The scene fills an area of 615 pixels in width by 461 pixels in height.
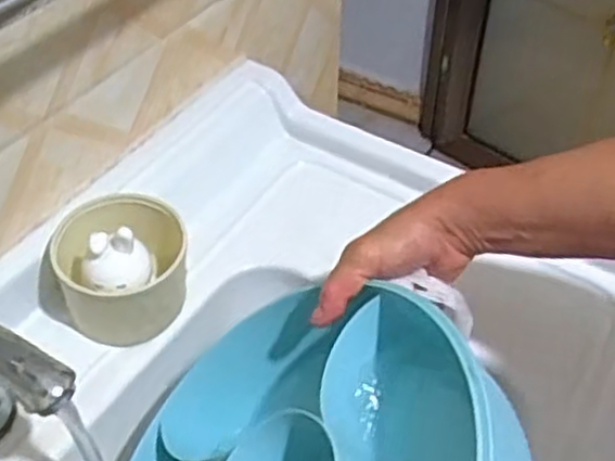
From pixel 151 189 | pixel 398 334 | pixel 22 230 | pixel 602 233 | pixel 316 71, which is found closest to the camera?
pixel 602 233

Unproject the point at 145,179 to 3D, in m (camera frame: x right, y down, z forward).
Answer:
(-0.139, -0.045, 0.656)

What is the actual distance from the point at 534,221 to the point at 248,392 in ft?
0.786

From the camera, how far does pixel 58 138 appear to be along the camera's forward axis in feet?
1.905

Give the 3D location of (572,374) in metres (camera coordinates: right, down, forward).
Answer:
(0.201, 0.107, 0.594)

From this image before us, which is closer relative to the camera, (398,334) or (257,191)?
(398,334)

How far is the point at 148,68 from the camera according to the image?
64.0 cm

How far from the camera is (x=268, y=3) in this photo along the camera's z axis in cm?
78.5

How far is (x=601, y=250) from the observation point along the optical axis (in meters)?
0.459

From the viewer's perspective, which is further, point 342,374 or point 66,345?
point 66,345

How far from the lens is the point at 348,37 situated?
6.065 feet

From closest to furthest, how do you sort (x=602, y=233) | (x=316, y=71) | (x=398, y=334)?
(x=602, y=233)
(x=398, y=334)
(x=316, y=71)

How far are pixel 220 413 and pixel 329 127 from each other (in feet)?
0.996

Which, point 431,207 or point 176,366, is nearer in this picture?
point 431,207

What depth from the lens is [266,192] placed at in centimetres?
71.0

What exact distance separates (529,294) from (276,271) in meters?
0.213

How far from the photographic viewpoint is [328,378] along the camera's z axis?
48.5 cm

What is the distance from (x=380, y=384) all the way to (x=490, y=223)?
125 millimetres

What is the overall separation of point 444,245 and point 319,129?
281 millimetres

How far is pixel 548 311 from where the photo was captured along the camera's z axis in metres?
0.631

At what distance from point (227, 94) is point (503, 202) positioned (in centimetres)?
33.9

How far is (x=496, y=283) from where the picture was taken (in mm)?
644

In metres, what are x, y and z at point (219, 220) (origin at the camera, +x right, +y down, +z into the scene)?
(-0.077, -0.010, 0.675)
